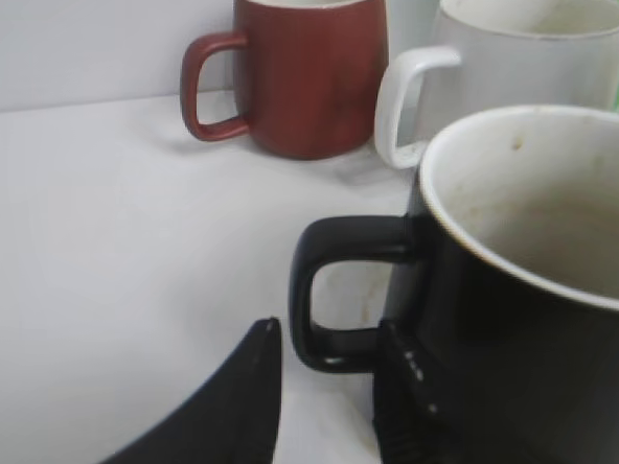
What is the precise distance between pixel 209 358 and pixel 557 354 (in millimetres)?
120

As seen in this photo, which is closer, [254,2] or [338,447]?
[338,447]

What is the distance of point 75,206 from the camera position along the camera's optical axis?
0.259 meters

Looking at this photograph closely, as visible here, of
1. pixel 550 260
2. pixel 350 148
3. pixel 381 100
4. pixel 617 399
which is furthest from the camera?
pixel 350 148

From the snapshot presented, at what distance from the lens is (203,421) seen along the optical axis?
7.8 centimetres

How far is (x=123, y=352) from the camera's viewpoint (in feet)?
0.619

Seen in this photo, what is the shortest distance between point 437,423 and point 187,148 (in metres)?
0.253

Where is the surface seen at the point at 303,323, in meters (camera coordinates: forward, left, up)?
(0.140, 0.002, -0.025)

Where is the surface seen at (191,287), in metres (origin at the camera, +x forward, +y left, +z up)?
(0.213, 0.048, -0.023)

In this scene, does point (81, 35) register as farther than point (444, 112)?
Yes

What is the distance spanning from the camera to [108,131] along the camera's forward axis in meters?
0.319

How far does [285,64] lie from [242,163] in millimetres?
62

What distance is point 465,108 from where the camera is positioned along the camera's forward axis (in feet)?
0.738

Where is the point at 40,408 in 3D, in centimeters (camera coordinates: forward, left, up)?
(17.2, 8.8, -5.8)

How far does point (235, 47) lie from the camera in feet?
0.854

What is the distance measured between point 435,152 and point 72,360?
5.67 inches

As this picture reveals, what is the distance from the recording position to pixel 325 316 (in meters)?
0.199

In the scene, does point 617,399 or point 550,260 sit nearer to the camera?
point 617,399

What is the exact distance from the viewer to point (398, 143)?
0.270 metres

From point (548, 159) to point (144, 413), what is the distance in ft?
0.502

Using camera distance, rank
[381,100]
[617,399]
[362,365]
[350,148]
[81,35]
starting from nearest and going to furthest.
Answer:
1. [617,399]
2. [362,365]
3. [381,100]
4. [350,148]
5. [81,35]

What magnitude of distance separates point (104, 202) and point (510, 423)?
0.701 ft

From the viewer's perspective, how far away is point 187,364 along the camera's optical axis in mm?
184
